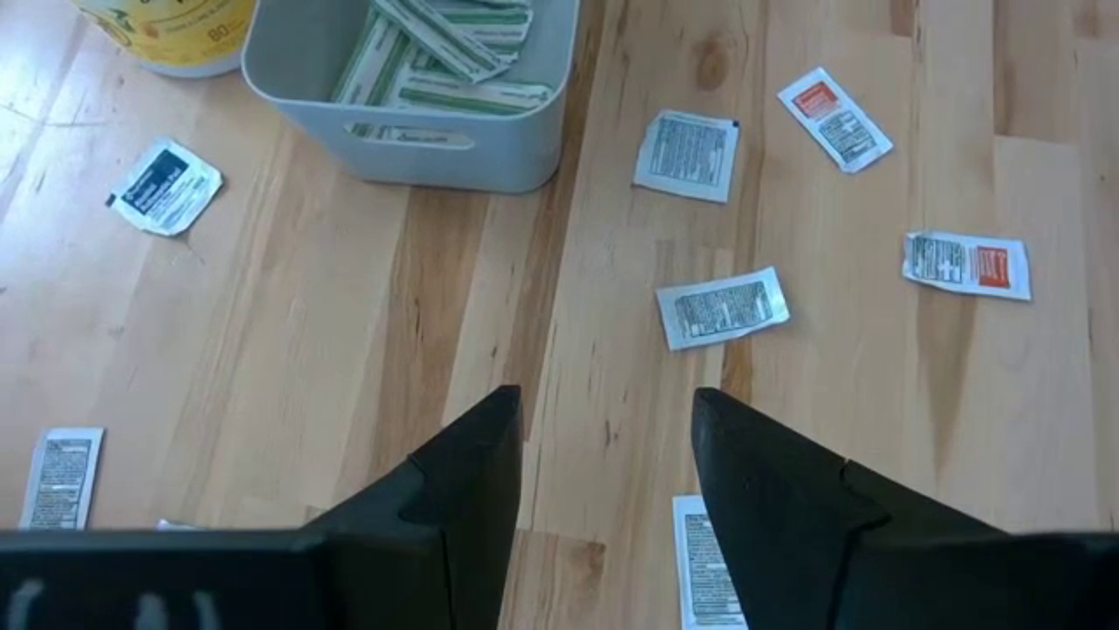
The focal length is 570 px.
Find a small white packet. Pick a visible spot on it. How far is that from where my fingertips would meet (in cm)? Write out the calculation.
Where the fingertips would meet: pixel (616, 417), depth: about 11.0 cm
Small white packet: pixel (962, 263), depth: about 28.7 cm
Ahead = object depth - fingertip depth = 28.7 - 11.0 = 17.7 cm
Right of the fingertips: about 19.4 cm
Down from the fingertips: about -4.7 cm
Straight-line distance = sqrt(ahead^2 + right^2 + down^2) = sqrt(17.7^2 + 19.4^2 + (-4.7)^2) = 26.7 cm
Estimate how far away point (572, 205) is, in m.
0.30
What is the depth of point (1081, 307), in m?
0.28
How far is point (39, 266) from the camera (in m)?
0.30
